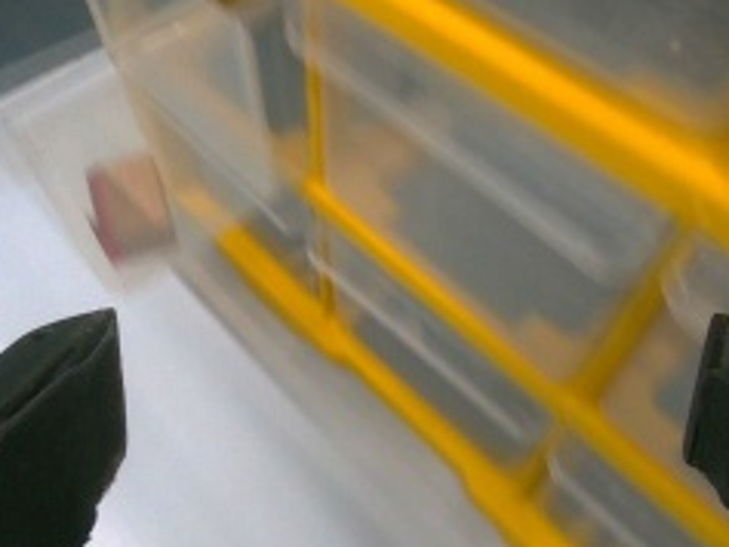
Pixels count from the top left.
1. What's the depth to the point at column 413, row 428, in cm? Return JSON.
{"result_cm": 31.8}
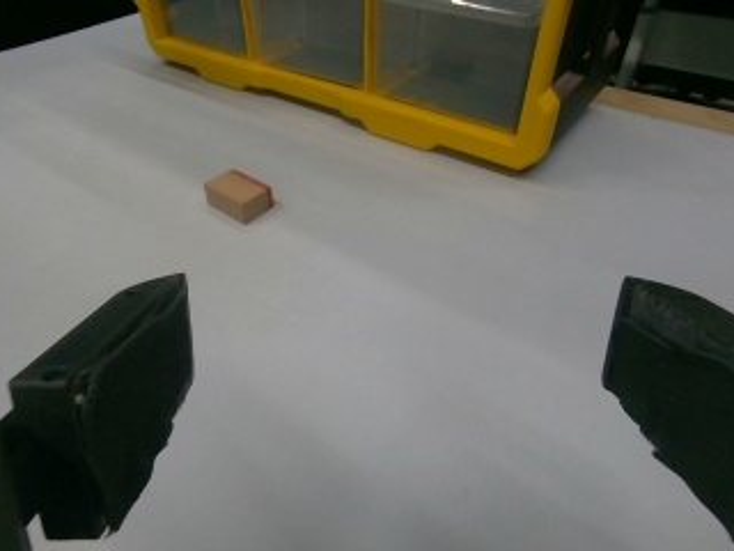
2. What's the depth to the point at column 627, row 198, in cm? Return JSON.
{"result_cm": 31.5}
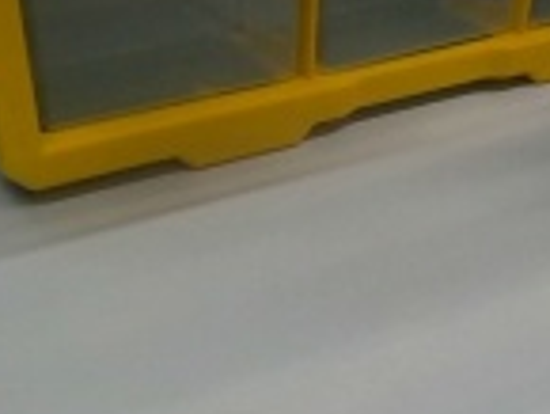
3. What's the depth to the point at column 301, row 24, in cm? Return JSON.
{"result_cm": 35.7}
